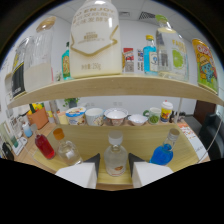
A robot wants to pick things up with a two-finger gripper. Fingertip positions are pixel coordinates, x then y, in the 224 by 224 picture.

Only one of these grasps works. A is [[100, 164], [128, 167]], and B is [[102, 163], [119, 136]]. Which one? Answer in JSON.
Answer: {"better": "B", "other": "misses"}

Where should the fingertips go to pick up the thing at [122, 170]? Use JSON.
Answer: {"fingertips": [[96, 154], [135, 147]]}

